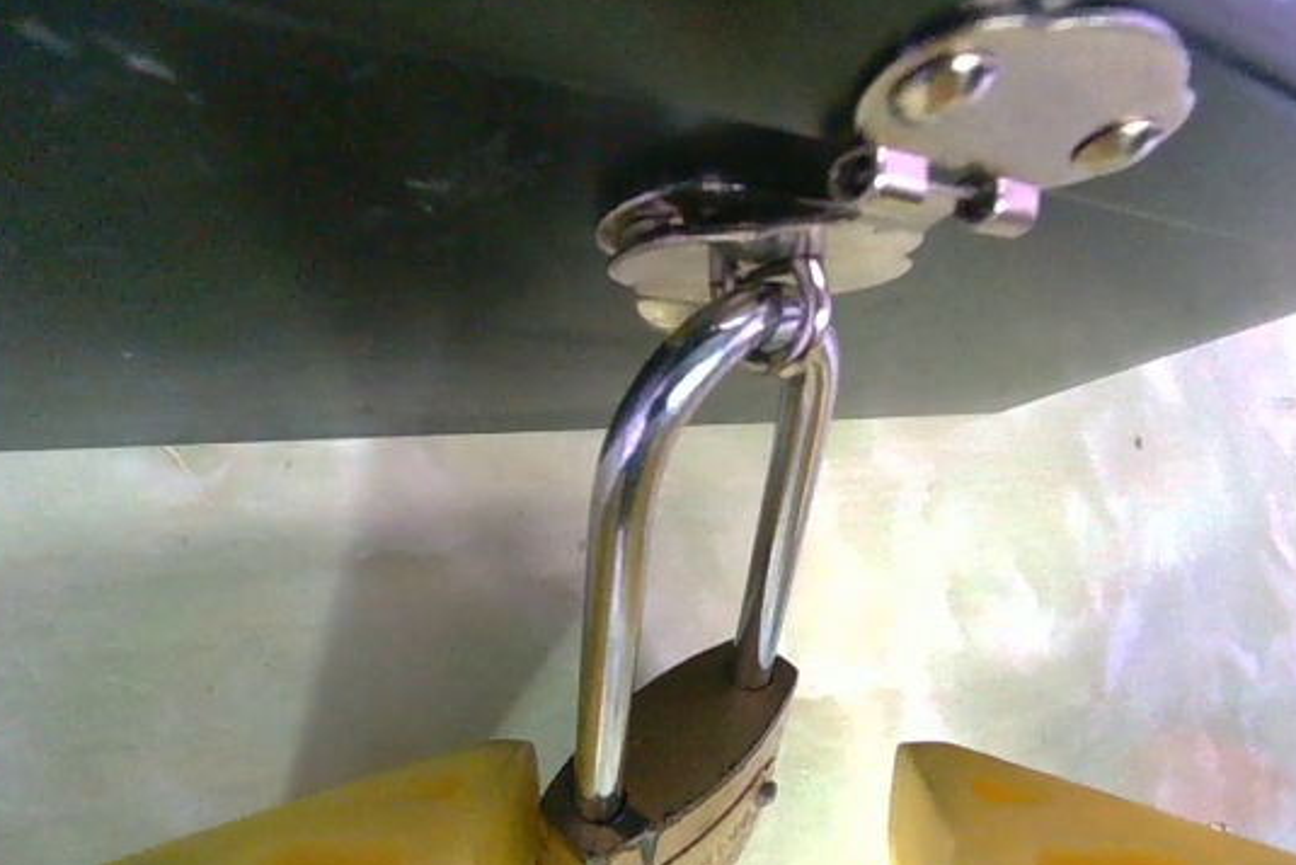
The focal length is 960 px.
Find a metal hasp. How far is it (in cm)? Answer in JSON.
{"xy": [1018, 100], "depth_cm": 4.6}
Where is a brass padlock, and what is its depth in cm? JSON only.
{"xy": [662, 791], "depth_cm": 8.5}
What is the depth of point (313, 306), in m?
0.064
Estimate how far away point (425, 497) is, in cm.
10.5
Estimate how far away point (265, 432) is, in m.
0.092
